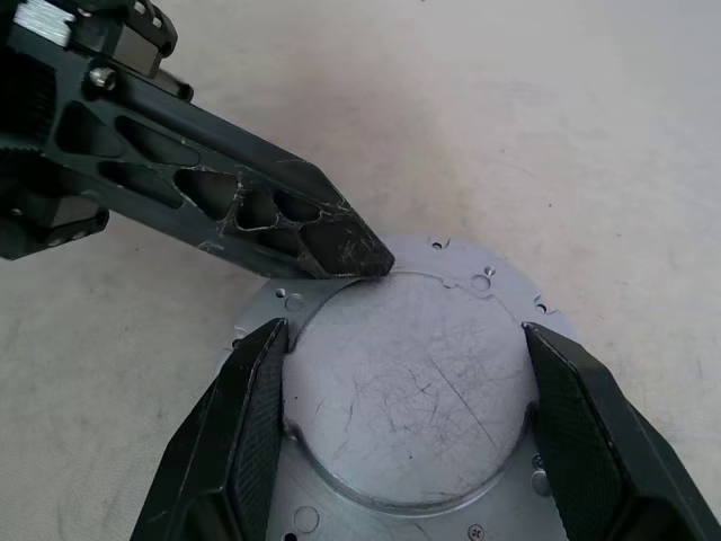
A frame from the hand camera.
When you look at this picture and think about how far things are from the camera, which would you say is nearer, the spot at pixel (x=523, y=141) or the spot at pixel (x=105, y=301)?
The spot at pixel (x=105, y=301).
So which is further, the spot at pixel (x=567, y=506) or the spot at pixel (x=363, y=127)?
The spot at pixel (x=363, y=127).
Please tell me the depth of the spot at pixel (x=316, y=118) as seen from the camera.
188 mm.
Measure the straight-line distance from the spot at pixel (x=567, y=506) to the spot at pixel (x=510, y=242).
95 mm.
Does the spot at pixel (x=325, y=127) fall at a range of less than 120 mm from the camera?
No.
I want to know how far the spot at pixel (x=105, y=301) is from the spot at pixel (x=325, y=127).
106 mm.
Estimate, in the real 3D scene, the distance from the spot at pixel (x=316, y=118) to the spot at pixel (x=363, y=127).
21 mm.
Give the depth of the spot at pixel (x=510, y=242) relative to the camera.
155 mm.
